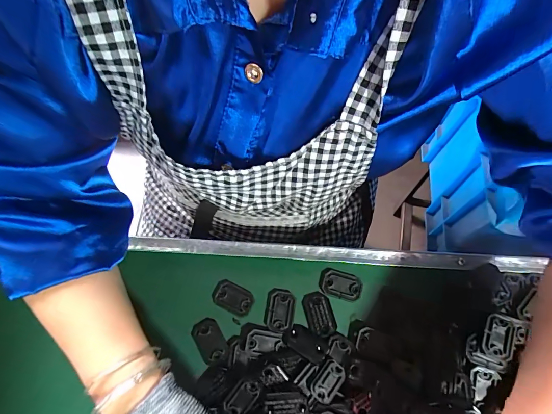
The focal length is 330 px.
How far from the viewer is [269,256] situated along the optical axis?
1.226 ft

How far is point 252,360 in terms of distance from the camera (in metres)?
0.329

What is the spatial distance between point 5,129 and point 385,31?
255 millimetres

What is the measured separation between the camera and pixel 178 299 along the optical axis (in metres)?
0.352

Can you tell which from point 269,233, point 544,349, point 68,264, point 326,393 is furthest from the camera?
point 269,233

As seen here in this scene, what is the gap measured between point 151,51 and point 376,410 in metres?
0.337

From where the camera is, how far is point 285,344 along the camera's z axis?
13.17 inches

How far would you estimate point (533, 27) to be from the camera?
0.174m

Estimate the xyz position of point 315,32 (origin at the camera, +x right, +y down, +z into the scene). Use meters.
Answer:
(0.020, -0.088, 0.166)

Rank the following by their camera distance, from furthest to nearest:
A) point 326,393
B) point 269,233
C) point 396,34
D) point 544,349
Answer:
point 269,233 → point 326,393 → point 544,349 → point 396,34

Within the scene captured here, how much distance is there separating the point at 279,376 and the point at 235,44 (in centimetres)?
28.5

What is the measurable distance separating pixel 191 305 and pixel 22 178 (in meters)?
0.194

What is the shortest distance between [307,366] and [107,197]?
0.822 feet

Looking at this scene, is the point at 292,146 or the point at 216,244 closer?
the point at 292,146

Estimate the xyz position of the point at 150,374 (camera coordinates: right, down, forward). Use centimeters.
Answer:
(-9.2, 12.3, 24.1)

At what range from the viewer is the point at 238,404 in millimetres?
307

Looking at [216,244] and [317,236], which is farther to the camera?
[317,236]

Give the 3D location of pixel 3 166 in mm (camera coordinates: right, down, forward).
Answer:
(-196, -29, 237)

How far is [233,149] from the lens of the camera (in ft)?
0.807

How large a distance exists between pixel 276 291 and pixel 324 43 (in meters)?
0.260

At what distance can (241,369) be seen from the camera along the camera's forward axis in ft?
1.073

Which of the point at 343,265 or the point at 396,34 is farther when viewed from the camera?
the point at 343,265

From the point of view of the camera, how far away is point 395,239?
3.472 feet
